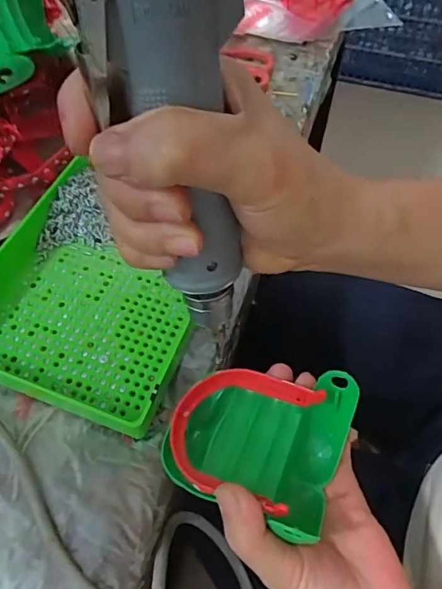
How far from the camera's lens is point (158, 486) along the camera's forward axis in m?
0.29

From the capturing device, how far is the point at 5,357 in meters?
0.31

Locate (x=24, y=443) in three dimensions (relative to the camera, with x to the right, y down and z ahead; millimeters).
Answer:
(-122, 93, 290)

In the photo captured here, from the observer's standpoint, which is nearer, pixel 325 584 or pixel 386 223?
pixel 386 223

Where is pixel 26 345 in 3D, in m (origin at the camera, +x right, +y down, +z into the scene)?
(-0.132, 0.035, 0.318)

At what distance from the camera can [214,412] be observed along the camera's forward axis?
297mm

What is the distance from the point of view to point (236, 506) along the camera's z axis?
22.8cm

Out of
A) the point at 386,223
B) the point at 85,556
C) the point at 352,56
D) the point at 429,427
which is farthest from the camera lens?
the point at 352,56

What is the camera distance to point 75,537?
0.27 meters

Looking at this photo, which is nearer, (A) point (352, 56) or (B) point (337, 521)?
(B) point (337, 521)

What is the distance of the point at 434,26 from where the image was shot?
5.457ft

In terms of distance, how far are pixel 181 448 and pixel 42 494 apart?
0.09 m

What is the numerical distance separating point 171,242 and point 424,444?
1.090 feet

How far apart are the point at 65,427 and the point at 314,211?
0.713ft

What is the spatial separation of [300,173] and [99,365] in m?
0.20

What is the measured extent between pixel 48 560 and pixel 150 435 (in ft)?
0.28

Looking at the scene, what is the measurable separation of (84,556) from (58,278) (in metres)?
0.19

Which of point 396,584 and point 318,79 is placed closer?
point 396,584

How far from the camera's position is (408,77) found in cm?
176.9

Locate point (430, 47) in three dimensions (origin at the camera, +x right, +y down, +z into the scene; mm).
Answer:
(760, -897, 1702)

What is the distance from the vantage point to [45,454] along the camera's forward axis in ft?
0.95

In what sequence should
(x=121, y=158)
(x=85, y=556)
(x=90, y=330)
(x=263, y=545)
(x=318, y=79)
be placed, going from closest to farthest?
1. (x=121, y=158)
2. (x=263, y=545)
3. (x=85, y=556)
4. (x=90, y=330)
5. (x=318, y=79)

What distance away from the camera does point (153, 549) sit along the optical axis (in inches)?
10.67
